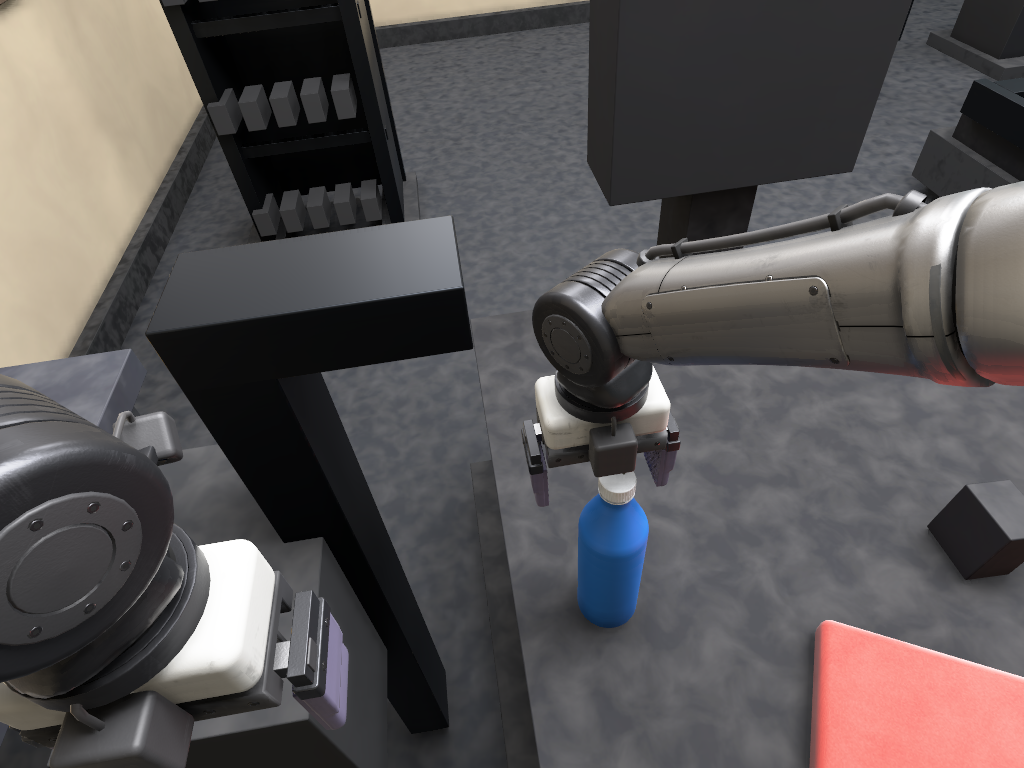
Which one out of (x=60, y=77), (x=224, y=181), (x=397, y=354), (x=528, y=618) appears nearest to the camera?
(x=397, y=354)

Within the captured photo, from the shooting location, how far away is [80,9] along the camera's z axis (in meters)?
2.14

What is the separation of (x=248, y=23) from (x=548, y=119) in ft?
4.95

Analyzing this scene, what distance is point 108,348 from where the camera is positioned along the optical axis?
6.214ft

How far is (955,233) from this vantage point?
213 millimetres

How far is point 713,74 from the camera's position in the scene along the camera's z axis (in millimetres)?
756

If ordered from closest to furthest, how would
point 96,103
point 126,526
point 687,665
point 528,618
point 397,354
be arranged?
1. point 126,526
2. point 397,354
3. point 687,665
4. point 528,618
5. point 96,103

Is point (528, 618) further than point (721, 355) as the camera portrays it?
Yes

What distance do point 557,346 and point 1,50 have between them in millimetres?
2162

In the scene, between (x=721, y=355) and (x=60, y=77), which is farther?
(x=60, y=77)

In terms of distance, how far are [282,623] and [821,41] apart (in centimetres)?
88.7

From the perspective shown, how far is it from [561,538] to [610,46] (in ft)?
1.98

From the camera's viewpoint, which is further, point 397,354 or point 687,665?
point 687,665

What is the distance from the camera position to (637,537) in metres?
0.55

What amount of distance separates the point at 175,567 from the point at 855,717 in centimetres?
60.8

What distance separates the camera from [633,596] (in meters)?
0.63

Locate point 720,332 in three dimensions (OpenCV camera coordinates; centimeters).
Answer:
(10.6, -2.6, 30.9)

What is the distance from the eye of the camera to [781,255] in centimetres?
27.7

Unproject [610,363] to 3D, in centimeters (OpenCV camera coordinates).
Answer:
(6.1, -1.3, 37.8)

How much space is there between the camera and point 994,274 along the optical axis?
192 mm

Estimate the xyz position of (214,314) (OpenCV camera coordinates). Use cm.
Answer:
(-20.7, -4.8, 42.5)

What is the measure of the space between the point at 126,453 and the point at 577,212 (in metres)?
2.29

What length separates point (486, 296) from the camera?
2013mm
